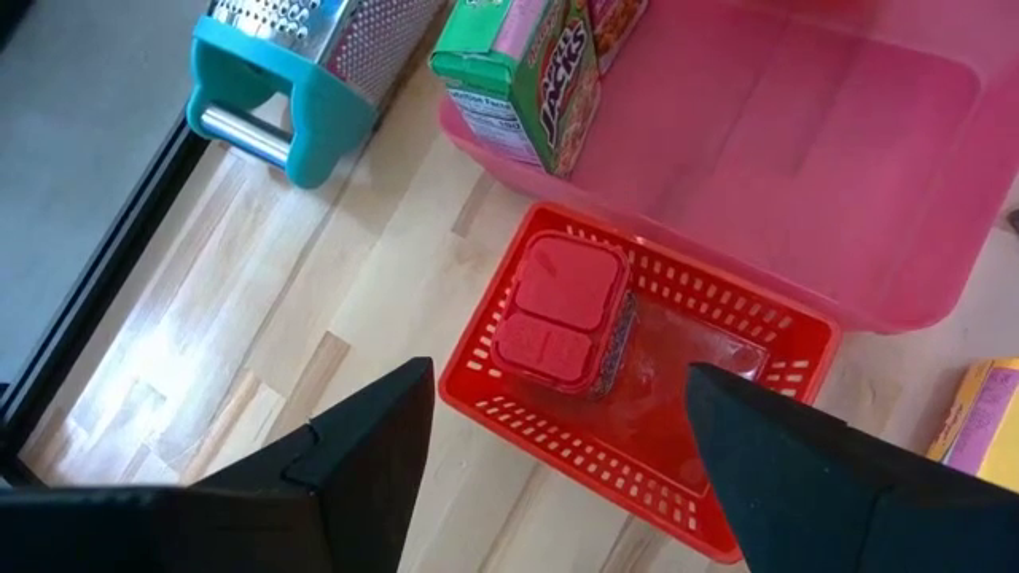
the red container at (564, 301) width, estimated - 4.7 centimetres
